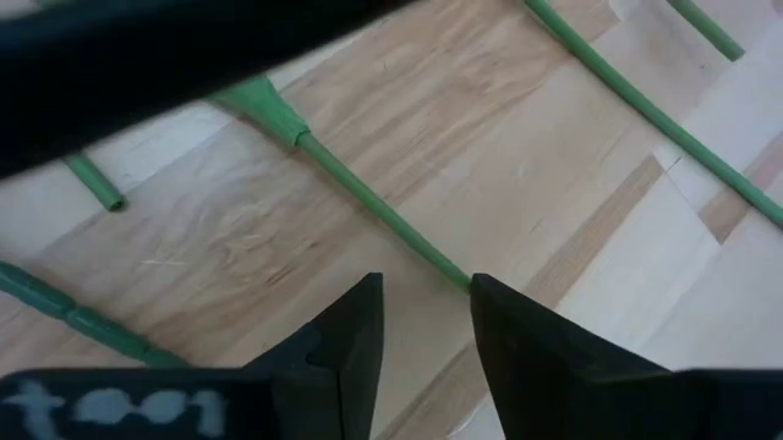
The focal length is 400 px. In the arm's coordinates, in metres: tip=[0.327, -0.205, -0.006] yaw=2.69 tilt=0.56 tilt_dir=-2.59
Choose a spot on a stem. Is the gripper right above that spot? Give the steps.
Stem: at (381, 209)
Spot straight below the gripper: (423, 291)
Gap right in the image ≈ -0.013 m
Gap up in the image ≈ 0.024 m
Image right, in the arm's axes = (cos(yaw), sin(yaw)) = (cos(2.69), sin(2.69)) = (-0.900, 0.436)
Image up, in the arm's axes = (-sin(yaw), cos(yaw)) = (-0.436, -0.900)
Move = gap right * image right + gap up * image up = -0.013 * (-0.900, 0.436) + 0.024 * (-0.436, -0.900) = (0.001, -0.027) m
New position = tip + move = (0.327, -0.205) + (0.001, -0.027) = (0.328, -0.232) m
Distance to move = sqrt(0.001^2 + (-0.027)^2) = 0.027 m
Lined up (within 0.02 m)? 0.027 >= 0.02, so no
